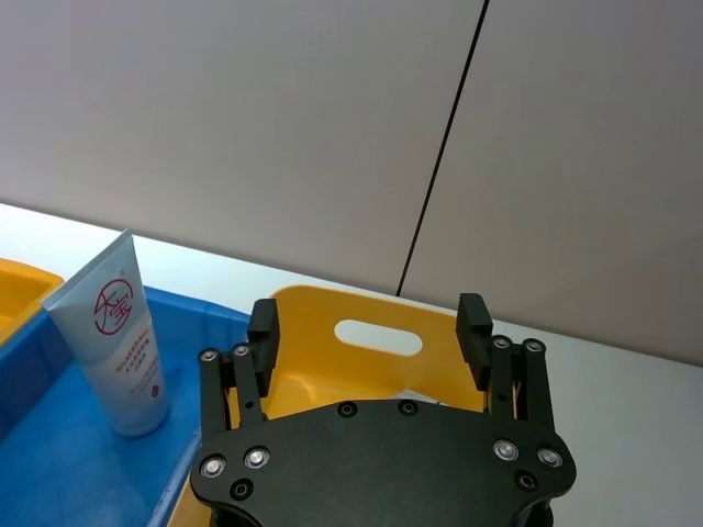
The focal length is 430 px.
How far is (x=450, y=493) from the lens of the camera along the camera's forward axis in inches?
3.77

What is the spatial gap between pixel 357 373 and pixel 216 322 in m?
0.141

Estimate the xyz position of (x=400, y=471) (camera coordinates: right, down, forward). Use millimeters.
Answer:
(11, 49, 100)

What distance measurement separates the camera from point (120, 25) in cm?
38.0

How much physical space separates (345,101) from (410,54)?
0.226ft

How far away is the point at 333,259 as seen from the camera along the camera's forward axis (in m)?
0.518

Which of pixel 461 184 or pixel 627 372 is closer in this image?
pixel 461 184

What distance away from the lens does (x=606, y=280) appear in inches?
18.10

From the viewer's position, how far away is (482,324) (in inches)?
6.42

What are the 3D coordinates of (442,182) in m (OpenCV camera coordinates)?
(0.087, -0.078, 0.424)

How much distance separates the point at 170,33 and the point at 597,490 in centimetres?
56.3

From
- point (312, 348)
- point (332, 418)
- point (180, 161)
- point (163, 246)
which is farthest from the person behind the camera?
point (163, 246)

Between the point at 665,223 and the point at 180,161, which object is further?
the point at 180,161

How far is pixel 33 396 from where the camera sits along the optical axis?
351 millimetres

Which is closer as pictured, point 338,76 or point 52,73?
point 338,76

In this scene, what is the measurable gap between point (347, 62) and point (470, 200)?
0.174m

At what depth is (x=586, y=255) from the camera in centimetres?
44.3

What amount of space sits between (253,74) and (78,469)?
0.356m

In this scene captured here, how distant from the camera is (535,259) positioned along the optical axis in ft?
1.505

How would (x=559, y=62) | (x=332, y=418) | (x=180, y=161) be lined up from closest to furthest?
(x=332, y=418)
(x=559, y=62)
(x=180, y=161)

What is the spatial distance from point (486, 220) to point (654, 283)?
197 mm

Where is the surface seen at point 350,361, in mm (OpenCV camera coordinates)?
(-2, 95, 409)

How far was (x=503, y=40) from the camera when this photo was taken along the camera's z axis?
13.29 inches
